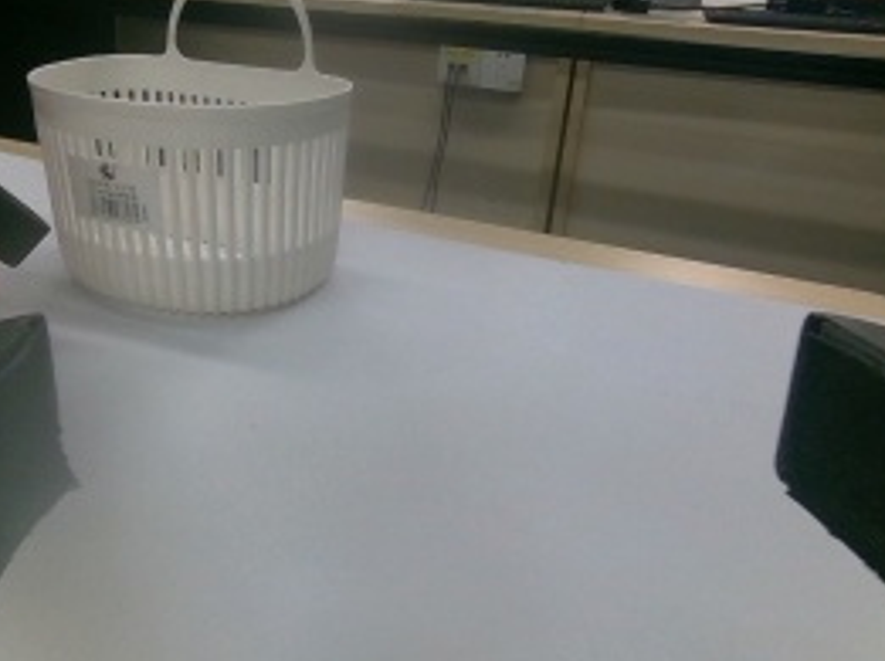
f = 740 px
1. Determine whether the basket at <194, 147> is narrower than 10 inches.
Yes.
